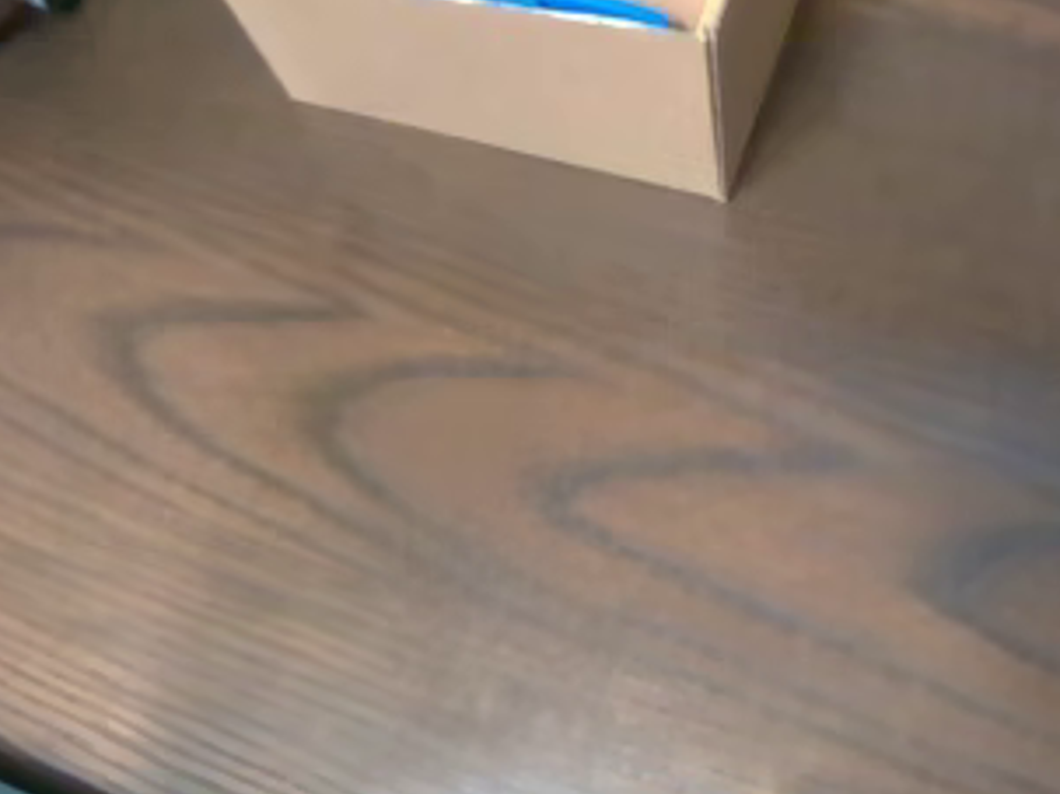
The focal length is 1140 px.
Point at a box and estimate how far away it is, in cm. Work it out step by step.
Position in the image: (617, 99)
Edge pixels: (253, 36), (781, 36)
Span in the image = 781 − 253 = 528 px
Physical span ≈ 19.7 cm
Depth = focal length × physical span / span in the image = 1140 × 19.7 / 528 = 42.5 cm
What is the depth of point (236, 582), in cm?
42.0
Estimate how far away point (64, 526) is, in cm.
43.6
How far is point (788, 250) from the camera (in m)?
0.425
